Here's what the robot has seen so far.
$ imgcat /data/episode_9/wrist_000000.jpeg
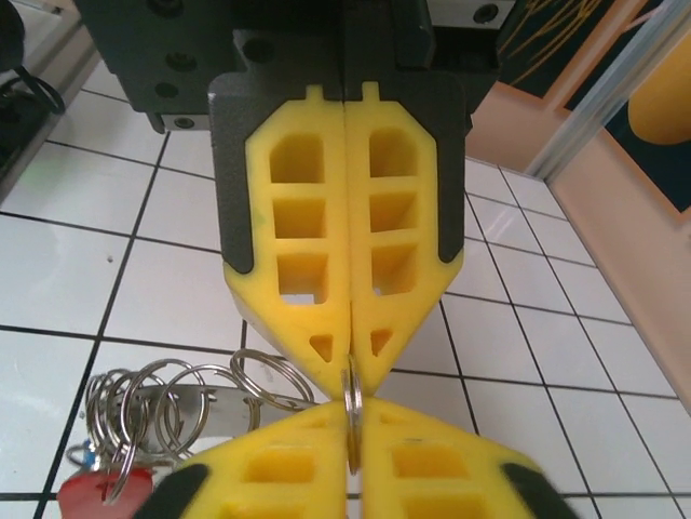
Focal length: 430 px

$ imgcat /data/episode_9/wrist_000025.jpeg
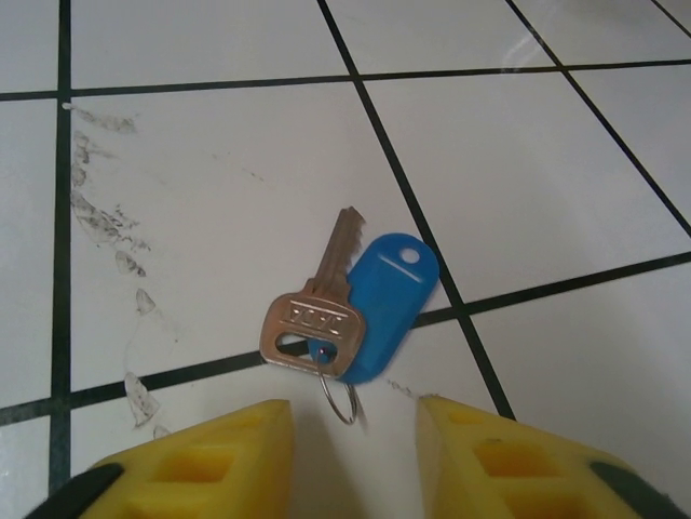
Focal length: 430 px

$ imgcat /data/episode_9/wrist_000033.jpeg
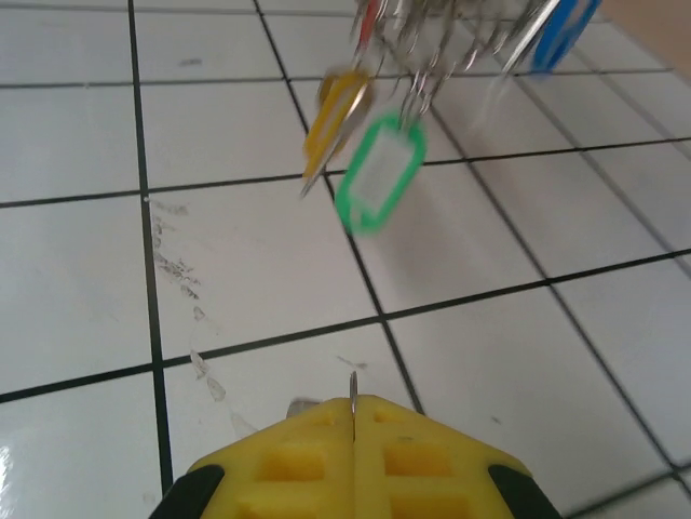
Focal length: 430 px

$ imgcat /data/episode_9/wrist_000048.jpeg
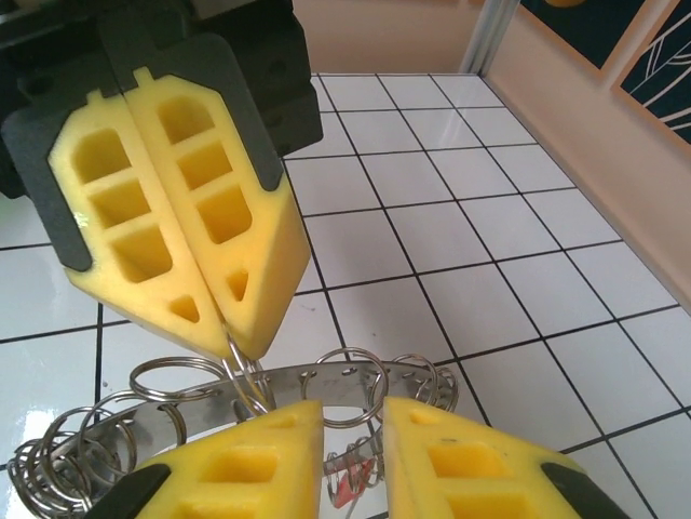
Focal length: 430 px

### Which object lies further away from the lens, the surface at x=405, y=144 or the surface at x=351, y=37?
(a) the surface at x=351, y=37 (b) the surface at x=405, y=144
(a)

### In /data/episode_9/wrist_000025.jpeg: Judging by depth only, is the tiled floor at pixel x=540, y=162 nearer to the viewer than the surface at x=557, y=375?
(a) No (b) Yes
(a)

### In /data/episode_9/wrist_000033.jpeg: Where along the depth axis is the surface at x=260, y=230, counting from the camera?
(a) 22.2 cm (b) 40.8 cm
(a)

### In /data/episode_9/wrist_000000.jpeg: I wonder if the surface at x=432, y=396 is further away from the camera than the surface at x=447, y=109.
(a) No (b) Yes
(b)

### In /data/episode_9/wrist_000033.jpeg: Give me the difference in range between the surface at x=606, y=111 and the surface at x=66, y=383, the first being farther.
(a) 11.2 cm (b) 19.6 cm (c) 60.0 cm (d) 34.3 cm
(b)

